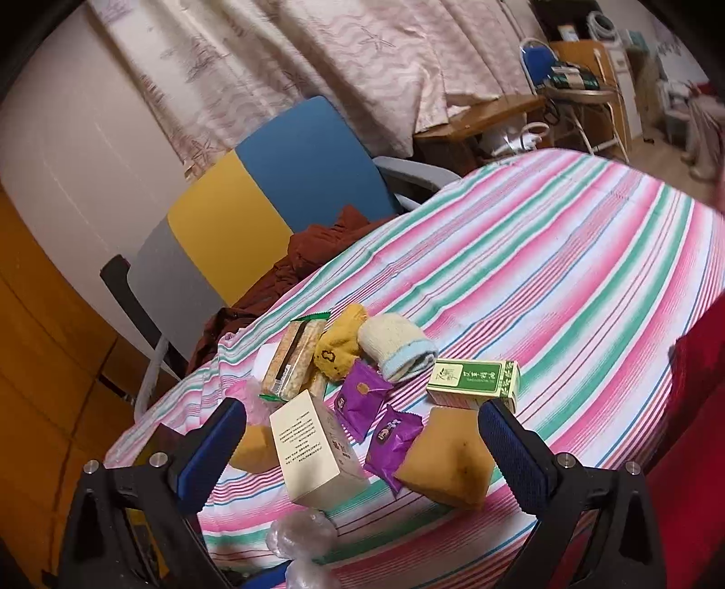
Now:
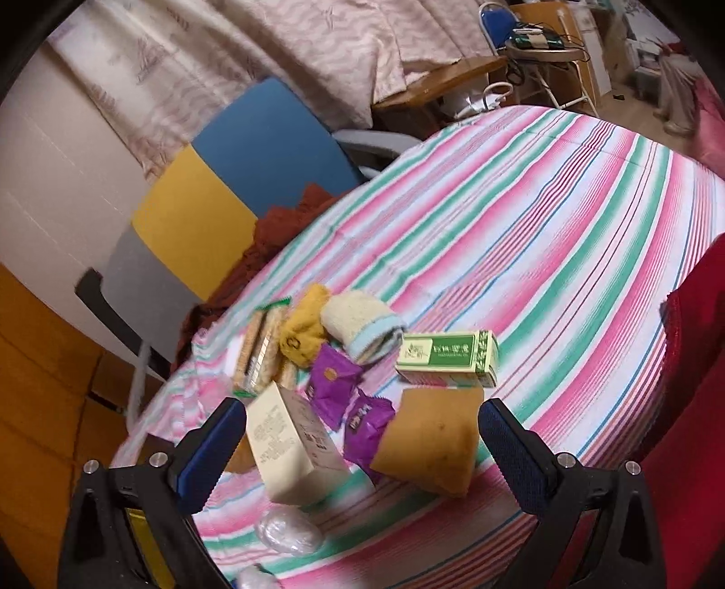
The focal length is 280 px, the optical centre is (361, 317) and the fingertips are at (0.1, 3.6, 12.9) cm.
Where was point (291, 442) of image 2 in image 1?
[318, 447]
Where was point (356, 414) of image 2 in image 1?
[385, 427]
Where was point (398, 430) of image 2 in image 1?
[423, 444]
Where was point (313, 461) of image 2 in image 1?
[340, 467]
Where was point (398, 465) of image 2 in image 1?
[422, 476]
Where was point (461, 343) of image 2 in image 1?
[488, 370]
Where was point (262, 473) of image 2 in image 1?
[284, 474]
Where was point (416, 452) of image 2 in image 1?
[440, 466]
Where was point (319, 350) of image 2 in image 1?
[352, 365]
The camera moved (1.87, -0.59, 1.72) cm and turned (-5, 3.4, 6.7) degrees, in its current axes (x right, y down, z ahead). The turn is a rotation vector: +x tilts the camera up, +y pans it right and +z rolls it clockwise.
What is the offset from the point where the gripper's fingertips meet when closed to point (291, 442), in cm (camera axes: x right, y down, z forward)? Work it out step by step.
In image 1: (318, 447)
Lens distortion: too large to triangulate
Depth ≈ 19.0 cm
Right of the camera ≈ -5.2 cm
Down from the camera ≈ 9.3 cm
Offset = (right, down, depth) - fingertips = (-5.2, 9.3, 19.0) - (0.1, 3.6, 12.9) = (-5.3, 5.7, 6.1) cm
Would closing now pinch that exact spot? no
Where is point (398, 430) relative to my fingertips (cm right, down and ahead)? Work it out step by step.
In image 1: (423, 444)
Lens distortion: too large to triangulate
Depth ≈ 16.9 cm
Right of the camera ≈ 2.4 cm
Down from the camera ≈ 7.2 cm
Offset = (right, down, depth) - fingertips = (2.4, 7.2, 16.9) - (0.1, 3.6, 12.9) = (2.3, 3.6, 4.0) cm
Would closing now pinch that exact spot? no
